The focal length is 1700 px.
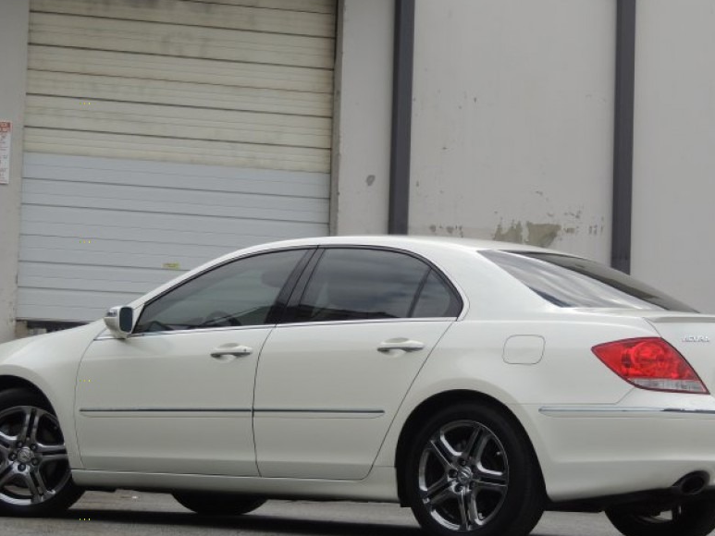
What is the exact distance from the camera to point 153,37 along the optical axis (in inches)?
585

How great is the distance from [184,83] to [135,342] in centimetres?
655

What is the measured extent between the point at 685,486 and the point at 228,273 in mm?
2695

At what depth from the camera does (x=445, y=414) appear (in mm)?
7453

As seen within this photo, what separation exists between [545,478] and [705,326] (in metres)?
0.96

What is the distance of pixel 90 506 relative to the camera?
11.0 meters

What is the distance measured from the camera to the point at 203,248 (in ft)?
48.9

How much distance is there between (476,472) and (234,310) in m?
1.74

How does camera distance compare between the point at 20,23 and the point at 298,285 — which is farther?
the point at 20,23

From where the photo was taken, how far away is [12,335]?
566 inches

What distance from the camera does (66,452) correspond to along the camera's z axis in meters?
8.73

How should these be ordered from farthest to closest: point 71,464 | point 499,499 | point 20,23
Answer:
point 20,23 > point 71,464 > point 499,499

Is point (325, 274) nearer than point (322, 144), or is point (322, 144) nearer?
point (325, 274)

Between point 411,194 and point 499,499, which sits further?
point 411,194

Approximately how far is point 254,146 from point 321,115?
0.67 meters

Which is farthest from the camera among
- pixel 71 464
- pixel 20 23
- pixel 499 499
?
pixel 20 23

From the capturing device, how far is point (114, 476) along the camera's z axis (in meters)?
8.58

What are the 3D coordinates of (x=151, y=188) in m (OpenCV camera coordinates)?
(-1.79, -0.70, 14.82)

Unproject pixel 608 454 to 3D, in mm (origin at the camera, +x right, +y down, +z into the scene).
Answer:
(1040, 773, 7050)

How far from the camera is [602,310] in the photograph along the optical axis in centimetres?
738

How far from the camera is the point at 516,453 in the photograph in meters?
7.17

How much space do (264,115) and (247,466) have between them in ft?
24.0

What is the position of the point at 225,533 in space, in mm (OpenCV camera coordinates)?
(-636, 1278, 8180)
